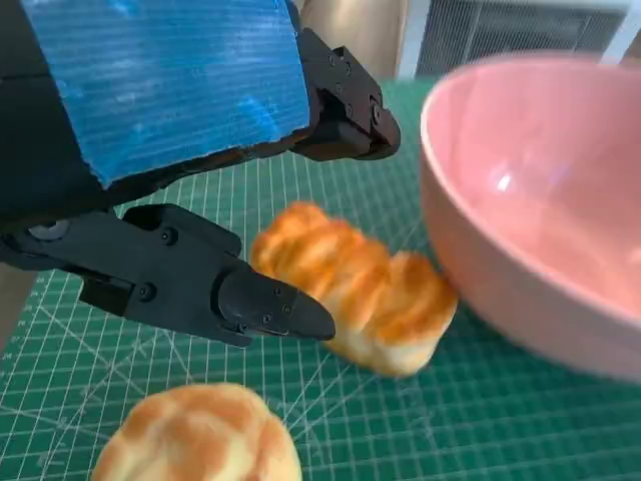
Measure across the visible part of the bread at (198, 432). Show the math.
Physical span ≈ 6.5 cm
Opposite edges: (116, 432), (287, 432)
Apparent span = 287 − 116 = 171 px
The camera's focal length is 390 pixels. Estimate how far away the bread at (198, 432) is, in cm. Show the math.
Distance = focal length × physical span / apparent span = 390 × 6.5 / 171 = 14.8 cm
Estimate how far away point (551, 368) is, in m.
0.207
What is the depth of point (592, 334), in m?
0.131
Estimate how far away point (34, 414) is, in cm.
18.5
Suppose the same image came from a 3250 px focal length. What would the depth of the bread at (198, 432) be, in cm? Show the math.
Distance = focal length × physical span / apparent span = 3250 × 6.5 / 171 = 123.5 cm
